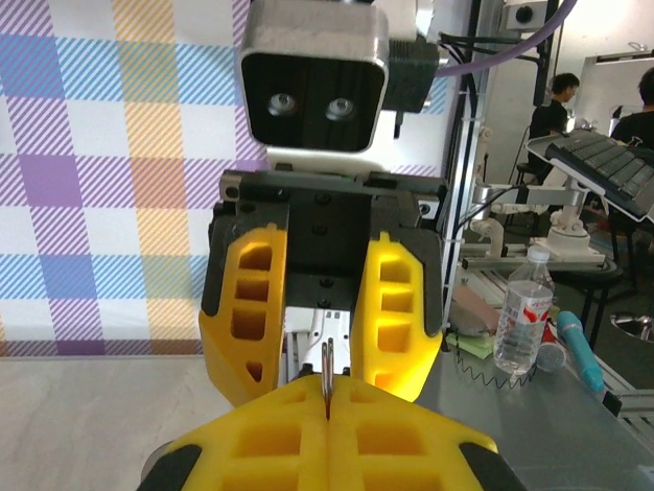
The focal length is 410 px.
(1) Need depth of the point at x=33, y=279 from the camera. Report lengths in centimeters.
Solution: 73.4
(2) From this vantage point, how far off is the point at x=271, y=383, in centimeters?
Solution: 12.0
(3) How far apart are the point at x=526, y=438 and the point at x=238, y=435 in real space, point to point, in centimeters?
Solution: 64.6
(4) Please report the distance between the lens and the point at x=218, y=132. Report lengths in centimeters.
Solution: 68.0
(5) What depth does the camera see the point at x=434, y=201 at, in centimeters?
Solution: 18.4
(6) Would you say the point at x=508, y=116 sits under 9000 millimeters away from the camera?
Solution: Yes.
